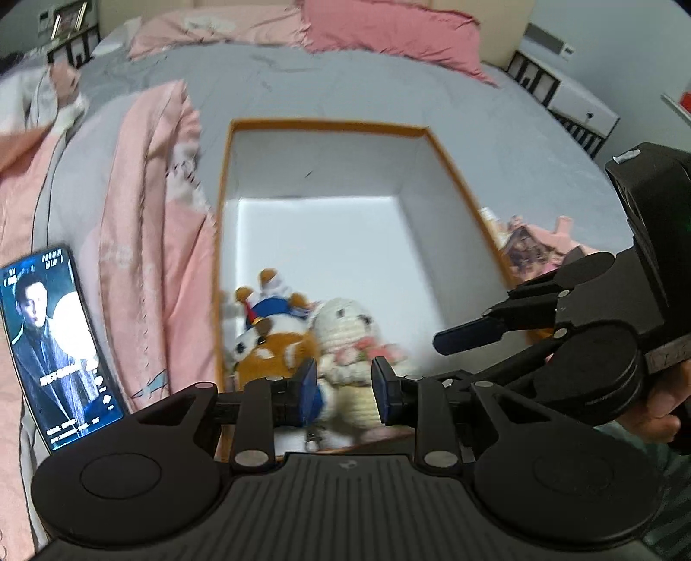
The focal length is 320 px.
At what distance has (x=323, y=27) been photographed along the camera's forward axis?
0.808 meters

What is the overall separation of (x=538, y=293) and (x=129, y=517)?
23.1cm

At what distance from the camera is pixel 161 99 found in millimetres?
283

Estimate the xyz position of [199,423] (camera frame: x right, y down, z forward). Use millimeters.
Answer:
(-37, 35, 71)

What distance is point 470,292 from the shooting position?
0.949 feet

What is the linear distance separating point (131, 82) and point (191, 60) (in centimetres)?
18.7

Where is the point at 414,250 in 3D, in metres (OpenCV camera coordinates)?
(0.082, -0.042, 0.382)

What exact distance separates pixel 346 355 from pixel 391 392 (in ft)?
0.429

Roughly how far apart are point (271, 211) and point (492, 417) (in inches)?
13.97

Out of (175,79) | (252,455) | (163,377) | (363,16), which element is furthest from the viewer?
(363,16)

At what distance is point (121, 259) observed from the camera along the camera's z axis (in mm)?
192

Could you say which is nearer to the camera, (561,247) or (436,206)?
(436,206)

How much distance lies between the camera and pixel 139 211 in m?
0.216

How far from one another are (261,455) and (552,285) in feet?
0.646

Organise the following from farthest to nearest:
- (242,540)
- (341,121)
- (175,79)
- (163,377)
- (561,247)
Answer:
(175,79) > (561,247) > (341,121) > (163,377) > (242,540)

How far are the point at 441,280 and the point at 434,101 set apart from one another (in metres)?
0.565

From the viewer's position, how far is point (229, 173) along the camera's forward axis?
0.896 ft

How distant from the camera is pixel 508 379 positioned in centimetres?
13.5

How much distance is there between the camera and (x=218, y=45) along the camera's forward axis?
0.755 meters

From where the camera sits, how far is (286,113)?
1.723ft

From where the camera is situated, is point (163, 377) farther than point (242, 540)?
Yes

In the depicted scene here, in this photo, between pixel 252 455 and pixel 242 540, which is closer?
pixel 242 540

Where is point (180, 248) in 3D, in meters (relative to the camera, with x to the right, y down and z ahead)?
(-0.161, -0.036, 0.283)
